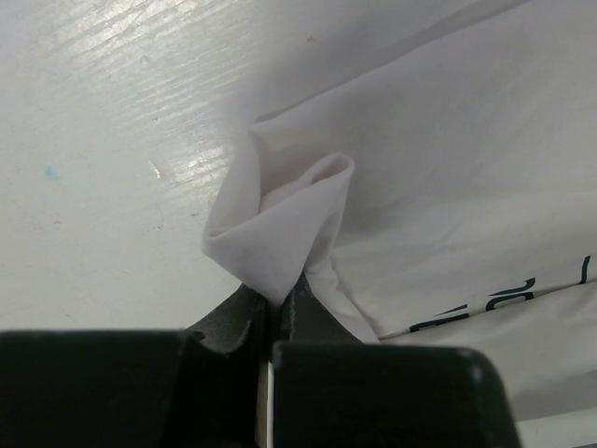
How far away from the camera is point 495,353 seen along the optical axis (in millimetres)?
194

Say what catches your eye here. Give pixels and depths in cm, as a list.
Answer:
- cream-white t-shirt (448, 168): 13.2 cm

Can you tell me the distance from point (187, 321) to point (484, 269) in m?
0.144

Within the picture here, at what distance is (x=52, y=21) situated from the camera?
0.336ft

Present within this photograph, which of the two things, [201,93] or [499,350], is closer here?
[201,93]

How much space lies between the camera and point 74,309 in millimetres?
176

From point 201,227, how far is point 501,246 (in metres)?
0.126

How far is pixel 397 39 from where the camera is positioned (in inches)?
4.23

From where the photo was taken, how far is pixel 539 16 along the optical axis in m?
0.104

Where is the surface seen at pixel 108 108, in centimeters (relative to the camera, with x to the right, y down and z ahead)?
(-6.1, -3.8, 11.8)

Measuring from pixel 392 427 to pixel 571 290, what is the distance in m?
0.187

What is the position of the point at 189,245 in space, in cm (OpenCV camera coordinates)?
(-4.5, 0.8, 15.3)

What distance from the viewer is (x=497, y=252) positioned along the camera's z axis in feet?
0.515

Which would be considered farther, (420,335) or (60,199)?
(420,335)

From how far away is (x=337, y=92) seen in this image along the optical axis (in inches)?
4.59

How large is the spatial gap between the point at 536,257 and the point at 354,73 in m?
0.116

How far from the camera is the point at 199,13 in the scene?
0.335 ft

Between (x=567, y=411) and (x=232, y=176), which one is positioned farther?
(x=567, y=411)
